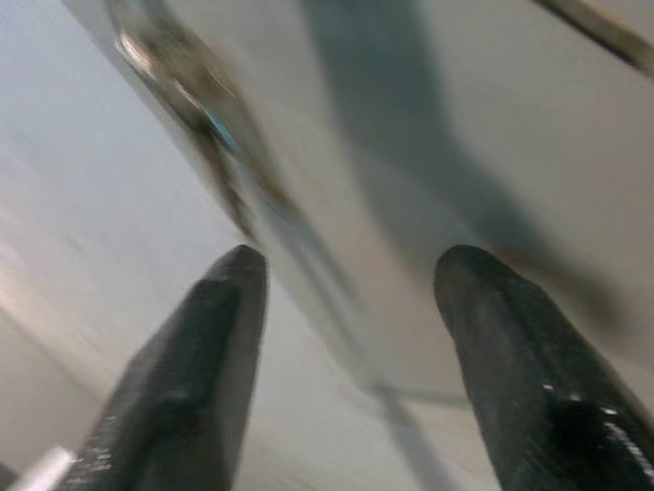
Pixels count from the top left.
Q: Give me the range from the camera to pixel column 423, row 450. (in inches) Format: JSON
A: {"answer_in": 6.8}
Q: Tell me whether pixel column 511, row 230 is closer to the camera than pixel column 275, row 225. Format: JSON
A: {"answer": true}
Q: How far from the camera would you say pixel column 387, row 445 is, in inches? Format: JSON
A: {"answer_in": 7.5}
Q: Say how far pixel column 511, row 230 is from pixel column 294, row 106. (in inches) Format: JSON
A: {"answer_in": 2.2}
